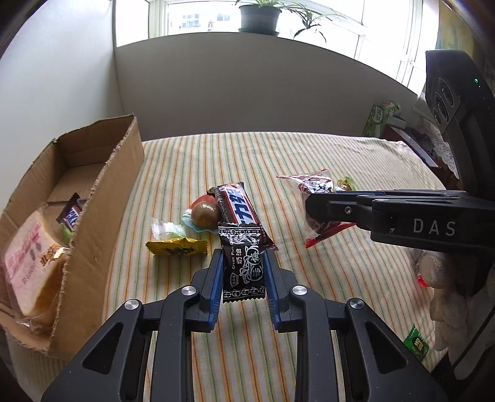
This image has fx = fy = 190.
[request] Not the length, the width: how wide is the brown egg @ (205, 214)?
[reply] Approx. 2.5cm
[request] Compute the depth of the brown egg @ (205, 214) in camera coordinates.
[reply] Approx. 15.9cm
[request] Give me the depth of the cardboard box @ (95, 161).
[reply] Approx. 21.3cm
